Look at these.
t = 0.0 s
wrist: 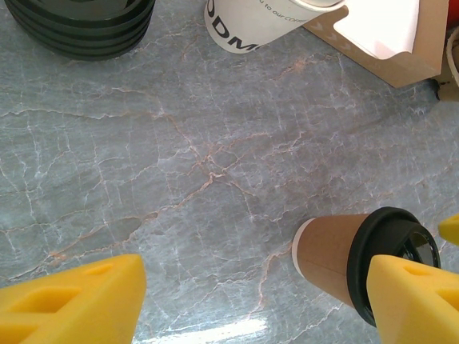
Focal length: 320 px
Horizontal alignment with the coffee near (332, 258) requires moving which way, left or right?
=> right
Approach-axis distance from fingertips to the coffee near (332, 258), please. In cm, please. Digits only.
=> 11.0
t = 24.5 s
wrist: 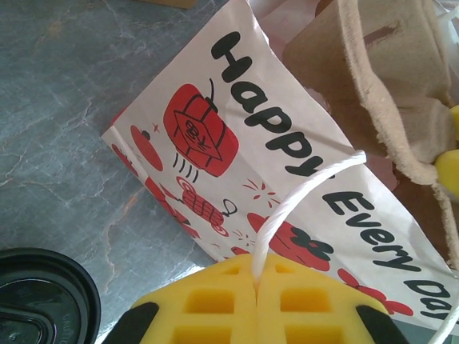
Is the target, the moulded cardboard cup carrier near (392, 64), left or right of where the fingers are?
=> right
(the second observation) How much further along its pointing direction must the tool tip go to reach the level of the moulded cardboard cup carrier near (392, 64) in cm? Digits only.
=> 10.9
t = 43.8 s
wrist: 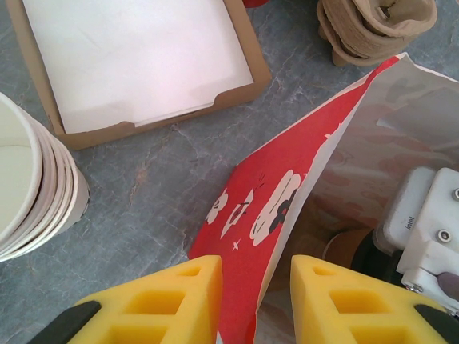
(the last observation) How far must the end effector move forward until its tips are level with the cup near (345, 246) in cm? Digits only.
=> 16.1
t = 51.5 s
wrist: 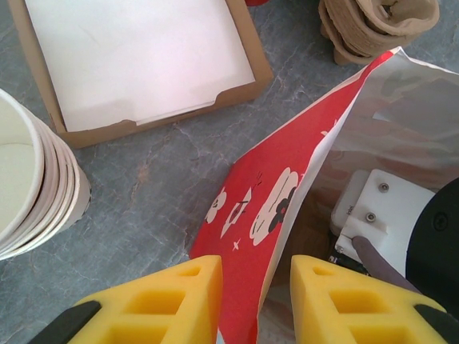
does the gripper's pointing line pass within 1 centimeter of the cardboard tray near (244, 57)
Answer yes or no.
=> no
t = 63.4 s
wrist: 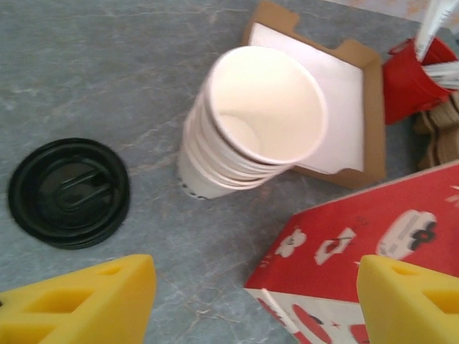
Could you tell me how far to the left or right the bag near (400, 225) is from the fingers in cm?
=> right 9.3
